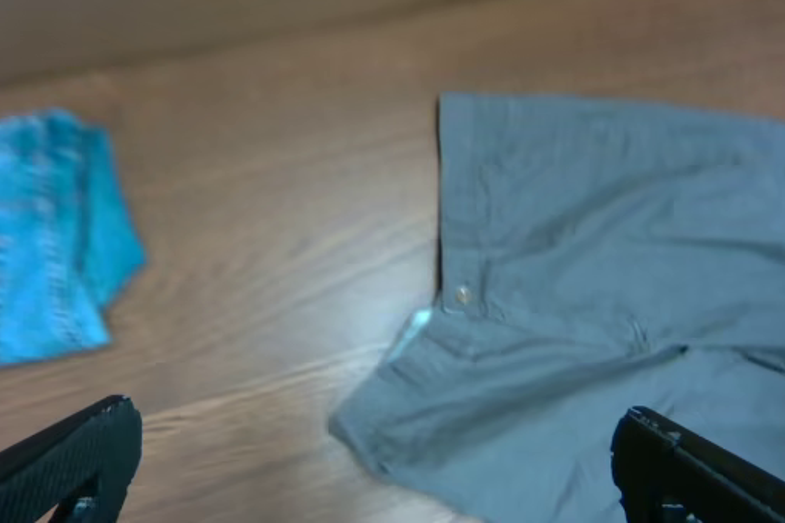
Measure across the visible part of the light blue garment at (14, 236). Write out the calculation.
Actual size ~ 22.3 cm
Endpoints: (14, 118), (14, 361)
Apparent size = 361 - 118 = 243 px
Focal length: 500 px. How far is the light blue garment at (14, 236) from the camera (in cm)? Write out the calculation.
Depth = focal length * actual size / apparent size = 500 * 22.3 / 243 = 45.9 cm
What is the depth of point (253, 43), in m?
0.579
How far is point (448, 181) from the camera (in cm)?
54.8
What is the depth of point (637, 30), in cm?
64.2
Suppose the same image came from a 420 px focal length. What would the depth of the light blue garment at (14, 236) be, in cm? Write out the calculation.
Depth = focal length * actual size / apparent size = 420 * 22.3 / 243 = 38.5 cm
